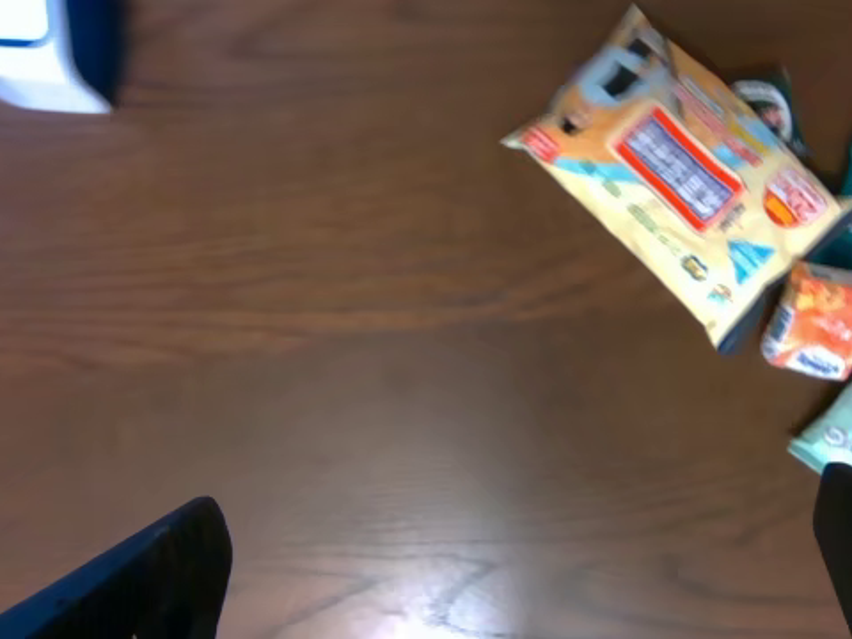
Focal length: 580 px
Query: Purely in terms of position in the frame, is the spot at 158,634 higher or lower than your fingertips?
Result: The spot at 158,634 is lower in the frame.
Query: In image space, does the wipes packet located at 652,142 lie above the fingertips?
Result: Yes.
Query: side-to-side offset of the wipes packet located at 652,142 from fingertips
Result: Estimate: 0.100 metres right.
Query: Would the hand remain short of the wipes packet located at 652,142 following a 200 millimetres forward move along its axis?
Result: Yes
